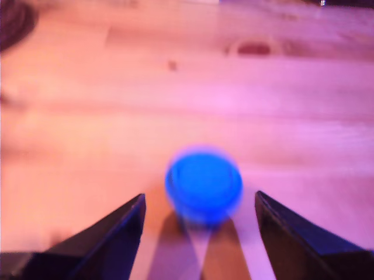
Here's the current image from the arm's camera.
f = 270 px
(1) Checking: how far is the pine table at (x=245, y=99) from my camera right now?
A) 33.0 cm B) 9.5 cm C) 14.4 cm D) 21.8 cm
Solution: D)
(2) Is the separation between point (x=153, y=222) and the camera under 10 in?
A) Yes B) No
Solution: A)
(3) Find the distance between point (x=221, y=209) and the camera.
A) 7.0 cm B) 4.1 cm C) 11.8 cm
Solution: C)
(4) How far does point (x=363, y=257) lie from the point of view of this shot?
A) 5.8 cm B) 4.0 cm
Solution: A)
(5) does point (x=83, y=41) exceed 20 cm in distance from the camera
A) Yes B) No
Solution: A)
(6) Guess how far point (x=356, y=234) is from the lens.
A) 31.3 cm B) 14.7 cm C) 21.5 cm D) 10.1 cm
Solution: B)
